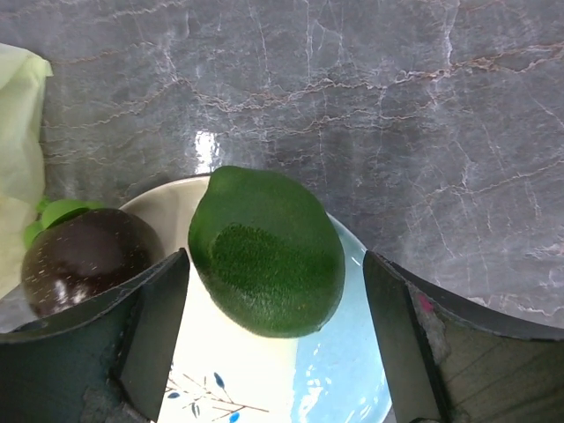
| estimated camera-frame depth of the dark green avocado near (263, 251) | 132 millimeters |
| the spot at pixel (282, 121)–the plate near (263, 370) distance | 153 millimeters |
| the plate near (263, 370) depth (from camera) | 217 millimeters |
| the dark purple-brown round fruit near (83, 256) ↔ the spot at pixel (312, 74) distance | 143 millimeters |
